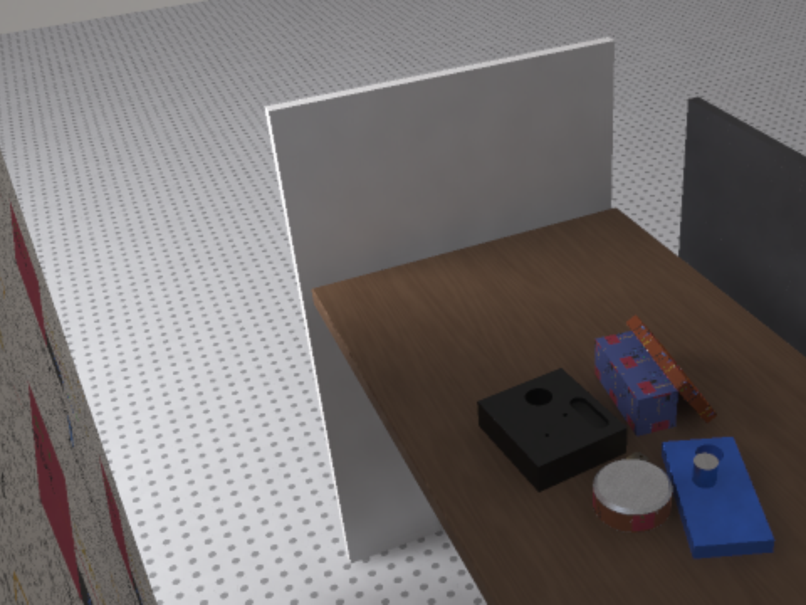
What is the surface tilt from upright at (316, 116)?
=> Around 0°
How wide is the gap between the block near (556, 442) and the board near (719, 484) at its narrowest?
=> Around 4.0 centimeters
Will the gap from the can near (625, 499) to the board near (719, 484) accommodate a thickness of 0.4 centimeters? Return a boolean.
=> True
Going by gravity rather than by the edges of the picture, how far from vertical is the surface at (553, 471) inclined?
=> Around 1°
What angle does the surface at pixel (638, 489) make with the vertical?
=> Around 90°
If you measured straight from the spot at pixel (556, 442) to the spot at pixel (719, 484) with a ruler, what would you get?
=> Around 18.5 centimeters
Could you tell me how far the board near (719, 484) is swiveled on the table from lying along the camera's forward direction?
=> Around 4°
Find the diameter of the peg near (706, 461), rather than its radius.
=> Around 2.6 centimeters
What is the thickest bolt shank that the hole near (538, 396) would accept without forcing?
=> Around 3.4 centimeters
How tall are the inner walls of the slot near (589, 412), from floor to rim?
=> Around 0.7 centimeters
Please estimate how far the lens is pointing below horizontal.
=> Around 33°
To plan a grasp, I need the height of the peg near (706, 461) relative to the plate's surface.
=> Around 2.7 centimeters
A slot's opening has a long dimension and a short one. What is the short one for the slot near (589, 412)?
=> Around 2.2 centimeters
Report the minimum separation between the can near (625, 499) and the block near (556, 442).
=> Around 3.2 centimeters
